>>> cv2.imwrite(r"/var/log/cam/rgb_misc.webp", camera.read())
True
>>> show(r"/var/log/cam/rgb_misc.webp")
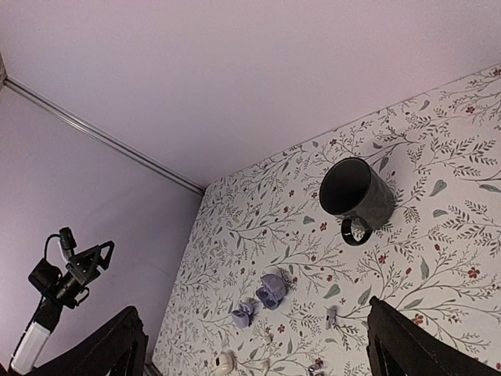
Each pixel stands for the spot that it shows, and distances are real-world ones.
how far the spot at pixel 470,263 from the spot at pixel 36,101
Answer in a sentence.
It comes to 48.9 inches.

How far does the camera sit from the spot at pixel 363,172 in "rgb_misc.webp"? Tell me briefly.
Maybe 14.4 inches.

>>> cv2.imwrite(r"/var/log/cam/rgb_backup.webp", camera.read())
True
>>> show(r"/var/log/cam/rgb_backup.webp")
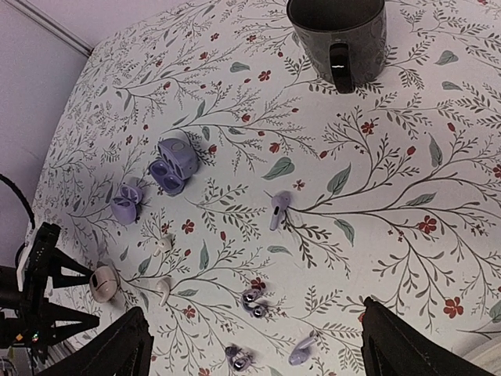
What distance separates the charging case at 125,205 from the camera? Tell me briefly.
About 12.7 inches from the camera.

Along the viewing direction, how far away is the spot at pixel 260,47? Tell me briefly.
Roughly 12.7 inches from the viewpoint.

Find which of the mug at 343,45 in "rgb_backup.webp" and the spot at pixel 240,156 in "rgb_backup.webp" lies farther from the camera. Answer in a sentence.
My answer is the spot at pixel 240,156 in "rgb_backup.webp".

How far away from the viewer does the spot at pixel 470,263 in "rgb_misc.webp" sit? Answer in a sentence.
The depth is 9.3 inches.

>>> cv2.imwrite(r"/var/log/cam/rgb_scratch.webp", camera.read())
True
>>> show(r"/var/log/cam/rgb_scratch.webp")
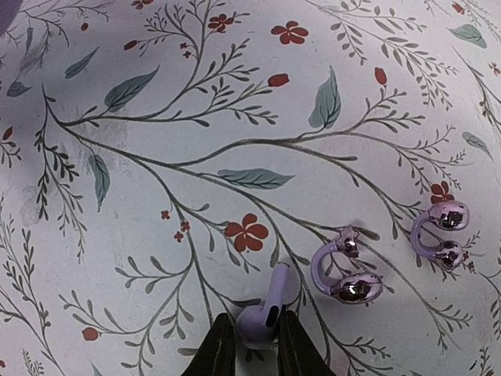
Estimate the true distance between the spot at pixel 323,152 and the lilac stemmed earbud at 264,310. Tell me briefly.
Around 2.6 inches.

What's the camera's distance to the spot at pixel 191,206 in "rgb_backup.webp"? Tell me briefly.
Approximately 11.8 inches.

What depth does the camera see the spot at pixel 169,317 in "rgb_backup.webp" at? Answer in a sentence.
It's about 10.7 inches away.

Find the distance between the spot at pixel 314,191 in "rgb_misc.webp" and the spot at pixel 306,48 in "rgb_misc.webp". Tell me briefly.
Estimated: 11.0 inches.

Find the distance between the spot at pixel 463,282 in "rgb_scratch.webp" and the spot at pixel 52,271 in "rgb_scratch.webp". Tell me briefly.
Around 7.9 inches, point to point.

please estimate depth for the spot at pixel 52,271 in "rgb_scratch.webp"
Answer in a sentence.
I'd say 4.1 inches.

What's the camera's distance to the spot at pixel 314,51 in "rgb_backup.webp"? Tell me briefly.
8.5 inches or so.

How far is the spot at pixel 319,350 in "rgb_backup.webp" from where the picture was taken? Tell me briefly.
Maybe 7.8 inches.

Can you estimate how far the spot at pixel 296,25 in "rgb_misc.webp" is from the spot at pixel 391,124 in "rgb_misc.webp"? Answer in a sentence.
It comes to 9.7 inches.

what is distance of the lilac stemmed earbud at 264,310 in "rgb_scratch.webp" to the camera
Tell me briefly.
Approximately 3.6 inches.

